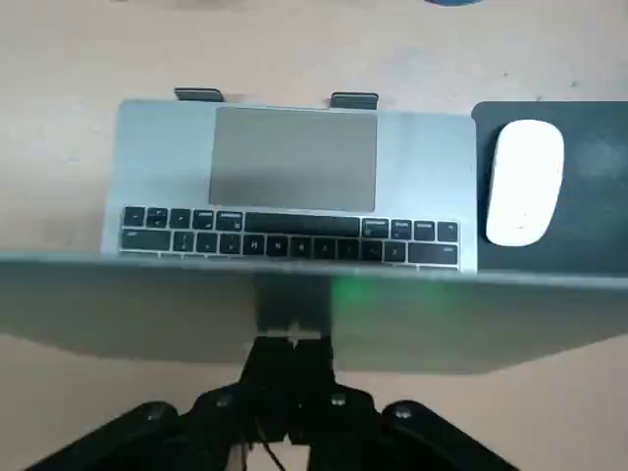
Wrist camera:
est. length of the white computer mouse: 0.111 m
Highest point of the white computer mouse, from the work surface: 0.026 m
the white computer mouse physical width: 0.059 m
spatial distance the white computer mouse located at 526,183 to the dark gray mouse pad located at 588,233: 0.095 m
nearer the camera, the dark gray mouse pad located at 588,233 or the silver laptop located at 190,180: the silver laptop
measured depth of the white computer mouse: 0.327 m
